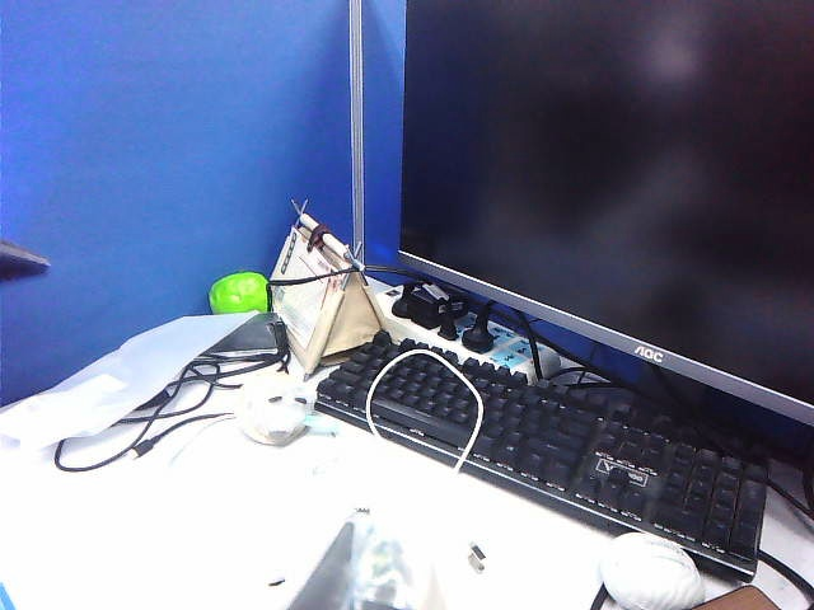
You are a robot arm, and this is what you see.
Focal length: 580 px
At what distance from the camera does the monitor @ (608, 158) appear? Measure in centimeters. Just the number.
47.3
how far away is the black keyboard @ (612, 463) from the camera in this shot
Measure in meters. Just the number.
0.521
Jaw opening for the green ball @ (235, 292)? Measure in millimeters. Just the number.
52
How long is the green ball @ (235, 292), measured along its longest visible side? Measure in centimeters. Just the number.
7.3
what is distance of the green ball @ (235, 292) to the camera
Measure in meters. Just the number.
0.743
